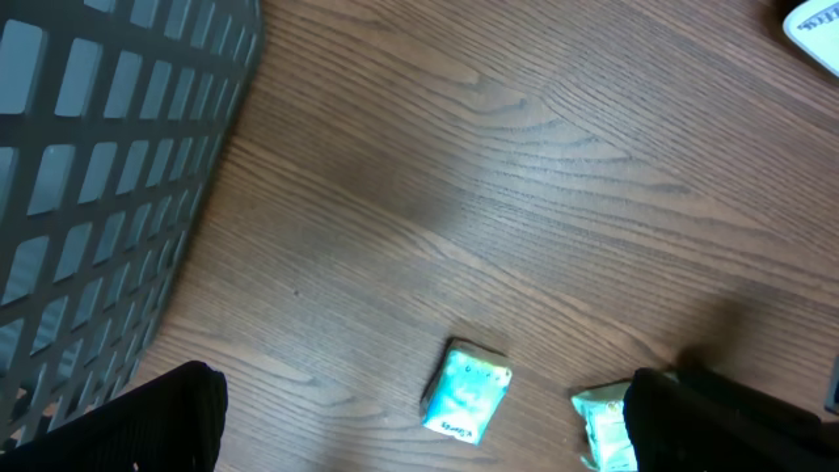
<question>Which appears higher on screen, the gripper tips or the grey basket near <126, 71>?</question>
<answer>the grey basket near <126, 71></answer>
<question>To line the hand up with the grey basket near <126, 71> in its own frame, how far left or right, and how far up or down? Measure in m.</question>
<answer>left 0.111, up 0.058</answer>
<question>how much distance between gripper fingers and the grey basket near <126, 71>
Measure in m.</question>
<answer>0.160</answer>
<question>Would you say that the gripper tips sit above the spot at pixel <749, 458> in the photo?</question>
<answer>yes</answer>
